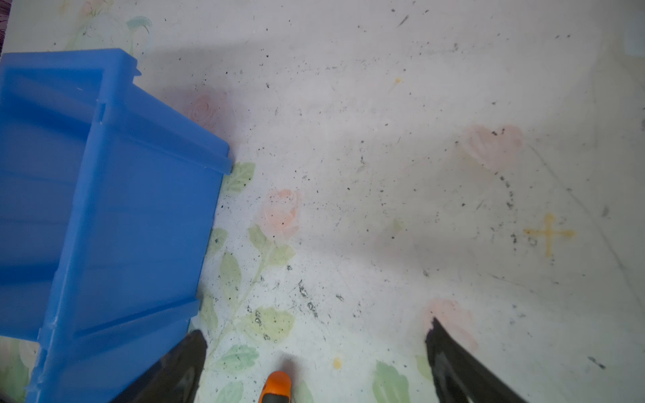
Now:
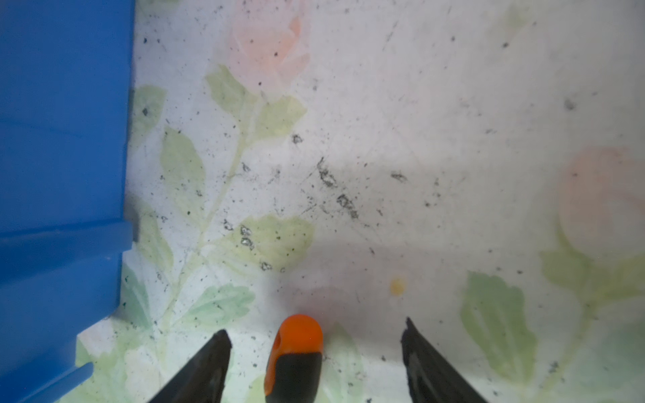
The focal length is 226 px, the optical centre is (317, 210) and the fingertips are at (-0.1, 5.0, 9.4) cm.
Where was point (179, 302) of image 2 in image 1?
[217, 351]
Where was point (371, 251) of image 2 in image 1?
[324, 338]
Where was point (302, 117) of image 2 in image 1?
[293, 257]
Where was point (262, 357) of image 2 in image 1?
[258, 396]
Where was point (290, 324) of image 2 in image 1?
[275, 376]
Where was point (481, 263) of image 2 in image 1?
[384, 356]
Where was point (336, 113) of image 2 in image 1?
[309, 257]
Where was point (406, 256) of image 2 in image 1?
[342, 344]
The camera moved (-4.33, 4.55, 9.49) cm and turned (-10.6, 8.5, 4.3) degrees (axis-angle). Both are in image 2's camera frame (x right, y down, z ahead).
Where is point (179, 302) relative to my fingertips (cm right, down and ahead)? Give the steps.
Same point in image 1: (217, 351)
Lens distortion: small, but non-square pixels can throw off triangulation
Depth ≈ 12.8 cm
Right of the camera ≈ -7.8 cm
Down from the camera ≈ 4.8 cm
From the fingertips = (right, down, depth) - fingertips = (-7.8, 4.8, 12.8) - (-0.1, 5.0, 9.4) = (-7.7, -0.2, 3.4) cm
Between the fingers? no
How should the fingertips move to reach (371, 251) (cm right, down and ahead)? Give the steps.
Same point in image 1: (324, 338)
Lens distortion: small
Corrected for the turn = (324, 338) rotated by (10.6, -8.5, -4.3) degrees = (298, 288)
Shift in x = 298 - 371 = -73 px
Pixels from centre = 298 - 317 = -19 px
Depth = (focal length * move right - pixels from centre * move ahead) / shift = (226 * (-4.33) - (-19) * 9.49) / (-73) = (-978.58 - (-180.31)) / (-73) = -798.27 / (-73) = 10.9 cm
Right of the camera ≈ 2.6 cm
Down from the camera ≈ 1.8 cm
From the fingertips = (right, down, depth) - fingertips = (2.6, 1.8, 10.9) - (-0.1, 5.0, 9.4) = (2.7, -3.2, 1.5) cm
Between the fingers? no
